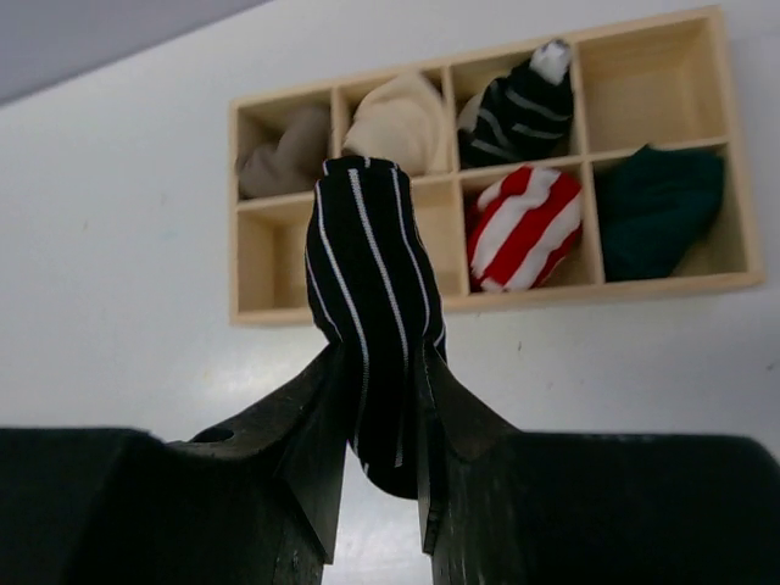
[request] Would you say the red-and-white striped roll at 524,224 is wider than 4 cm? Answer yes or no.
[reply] Yes
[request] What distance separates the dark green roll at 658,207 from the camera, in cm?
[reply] 26 cm
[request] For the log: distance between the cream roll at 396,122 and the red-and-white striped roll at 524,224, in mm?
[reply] 103 mm
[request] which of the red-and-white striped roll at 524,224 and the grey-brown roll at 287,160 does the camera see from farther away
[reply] The grey-brown roll
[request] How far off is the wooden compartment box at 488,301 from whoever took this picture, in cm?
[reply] 27 cm
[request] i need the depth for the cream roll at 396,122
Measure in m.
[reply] 0.30 m
